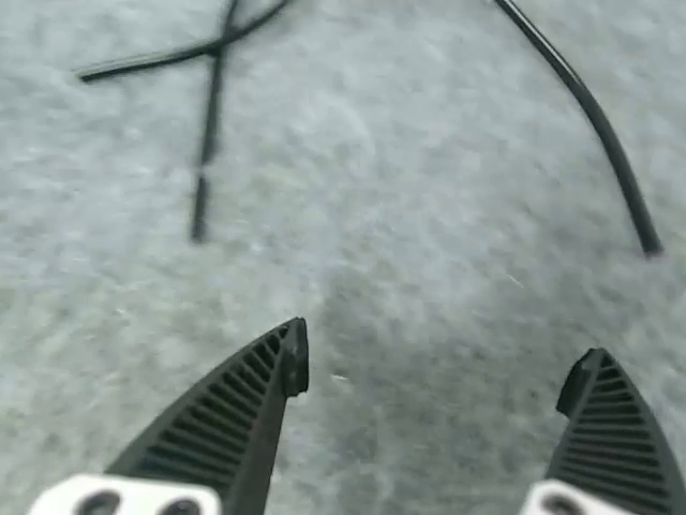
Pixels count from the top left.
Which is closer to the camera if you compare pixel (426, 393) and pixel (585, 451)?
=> pixel (585, 451)
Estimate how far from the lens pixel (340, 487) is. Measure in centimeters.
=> 14.4
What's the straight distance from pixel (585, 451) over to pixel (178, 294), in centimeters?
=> 12.4
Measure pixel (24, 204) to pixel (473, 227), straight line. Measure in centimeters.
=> 15.4
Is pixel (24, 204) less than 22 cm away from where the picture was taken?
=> Yes.
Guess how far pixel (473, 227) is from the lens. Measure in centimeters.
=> 17.0
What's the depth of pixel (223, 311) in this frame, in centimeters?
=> 15.8
